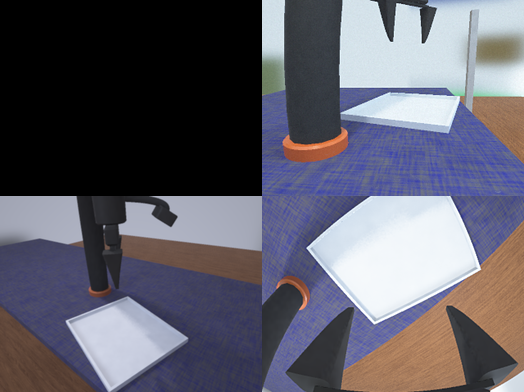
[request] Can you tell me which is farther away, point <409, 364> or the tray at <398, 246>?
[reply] point <409, 364>
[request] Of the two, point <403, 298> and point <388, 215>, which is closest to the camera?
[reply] point <388, 215>
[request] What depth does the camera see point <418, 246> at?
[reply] ~28 cm
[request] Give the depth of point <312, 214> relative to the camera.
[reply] ~24 cm
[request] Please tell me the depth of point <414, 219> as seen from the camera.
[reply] ~25 cm
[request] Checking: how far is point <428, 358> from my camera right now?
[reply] ~194 cm
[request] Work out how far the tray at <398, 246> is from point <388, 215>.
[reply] ~6 cm
